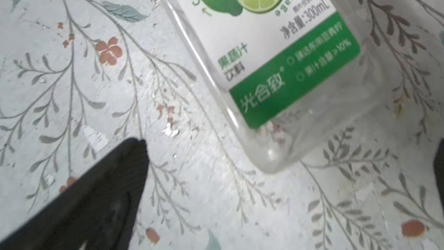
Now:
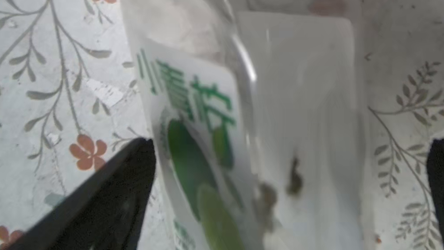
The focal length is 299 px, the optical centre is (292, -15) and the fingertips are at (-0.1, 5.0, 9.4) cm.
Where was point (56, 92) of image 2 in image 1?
[60, 137]
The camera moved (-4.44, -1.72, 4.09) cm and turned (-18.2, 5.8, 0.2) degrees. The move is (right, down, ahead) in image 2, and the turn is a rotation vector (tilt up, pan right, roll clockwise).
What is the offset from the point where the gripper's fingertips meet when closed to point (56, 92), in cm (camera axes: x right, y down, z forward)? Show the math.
In image 1: (60, 137)
Lens distortion: small, but non-square pixels can throw off triangulation
Depth ~ 12.8 cm
Right of the camera ~ -10.1 cm
Down from the camera ~ 4.3 cm
From the fingertips = (right, down, depth) - fingertips = (-10.1, 4.3, 12.8) - (-0.1, 5.0, 9.4) = (-10.0, -0.7, 3.4) cm
Between the fingers? no
